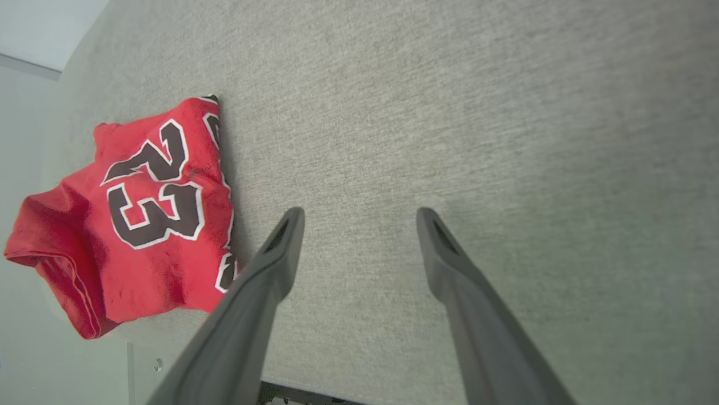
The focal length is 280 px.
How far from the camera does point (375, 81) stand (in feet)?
0.451

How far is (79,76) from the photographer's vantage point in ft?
1.313

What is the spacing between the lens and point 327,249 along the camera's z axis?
0.153m

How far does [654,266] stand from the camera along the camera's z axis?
0.094 meters

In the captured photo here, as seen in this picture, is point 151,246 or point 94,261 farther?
point 94,261

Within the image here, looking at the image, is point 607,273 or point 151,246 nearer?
point 607,273

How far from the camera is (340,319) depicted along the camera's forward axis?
0.155 m

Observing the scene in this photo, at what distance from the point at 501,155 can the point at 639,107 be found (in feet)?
0.151

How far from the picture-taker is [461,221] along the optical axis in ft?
0.399

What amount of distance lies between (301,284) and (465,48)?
5.74 inches

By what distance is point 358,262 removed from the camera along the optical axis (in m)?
0.146

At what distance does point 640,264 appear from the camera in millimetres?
95

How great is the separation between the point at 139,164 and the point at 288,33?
0.142m

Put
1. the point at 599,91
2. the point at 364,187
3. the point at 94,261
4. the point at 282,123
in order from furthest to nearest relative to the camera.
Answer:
the point at 94,261 > the point at 282,123 > the point at 364,187 > the point at 599,91

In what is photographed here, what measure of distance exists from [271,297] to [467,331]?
0.050m

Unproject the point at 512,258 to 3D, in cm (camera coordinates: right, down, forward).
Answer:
(6.2, 2.3, 11.4)

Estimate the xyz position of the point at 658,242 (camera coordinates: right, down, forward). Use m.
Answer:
(0.103, 0.014, 0.093)

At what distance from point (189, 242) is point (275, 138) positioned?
0.085m

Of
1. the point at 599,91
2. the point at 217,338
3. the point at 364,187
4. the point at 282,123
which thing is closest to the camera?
the point at 217,338

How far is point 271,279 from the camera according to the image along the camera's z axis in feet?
0.254

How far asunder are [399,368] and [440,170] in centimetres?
10.1

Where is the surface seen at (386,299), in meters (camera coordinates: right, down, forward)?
(0.013, 0.048, 0.141)
